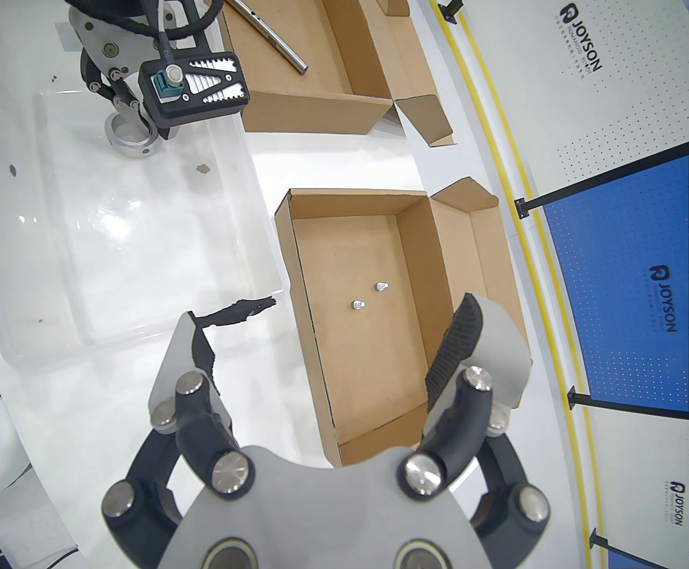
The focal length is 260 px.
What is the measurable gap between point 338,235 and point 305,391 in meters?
0.21

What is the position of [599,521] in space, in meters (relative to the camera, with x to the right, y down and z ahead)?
(2.383, 2.171, 2.003)

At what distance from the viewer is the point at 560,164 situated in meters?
1.58

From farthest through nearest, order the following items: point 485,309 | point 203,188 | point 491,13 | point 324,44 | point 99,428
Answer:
1. point 491,13
2. point 324,44
3. point 203,188
4. point 99,428
5. point 485,309

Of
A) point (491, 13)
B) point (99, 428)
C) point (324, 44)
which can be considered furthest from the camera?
point (491, 13)

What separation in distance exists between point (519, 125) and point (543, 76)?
1.014 feet

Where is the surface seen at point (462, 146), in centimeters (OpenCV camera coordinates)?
(78.1, -84.2, 155.9)

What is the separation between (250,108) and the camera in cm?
28.7

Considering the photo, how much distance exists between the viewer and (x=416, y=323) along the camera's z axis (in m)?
0.42

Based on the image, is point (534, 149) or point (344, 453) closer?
point (344, 453)

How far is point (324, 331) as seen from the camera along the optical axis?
344mm

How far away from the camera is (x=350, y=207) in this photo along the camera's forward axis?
35.4cm

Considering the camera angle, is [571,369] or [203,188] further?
[571,369]

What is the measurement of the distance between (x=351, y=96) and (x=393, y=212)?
0.569 feet

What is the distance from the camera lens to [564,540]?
1786 mm

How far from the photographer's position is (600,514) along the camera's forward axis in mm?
2001

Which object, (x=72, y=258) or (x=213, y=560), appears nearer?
(x=213, y=560)

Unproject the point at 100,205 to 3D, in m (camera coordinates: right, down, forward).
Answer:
(-0.242, -0.078, 0.251)

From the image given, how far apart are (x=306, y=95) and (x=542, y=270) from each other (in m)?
2.25

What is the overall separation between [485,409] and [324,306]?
286 millimetres

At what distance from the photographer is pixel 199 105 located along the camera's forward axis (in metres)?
0.16

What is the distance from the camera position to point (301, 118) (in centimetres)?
33.3

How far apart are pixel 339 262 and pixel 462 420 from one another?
0.31 m
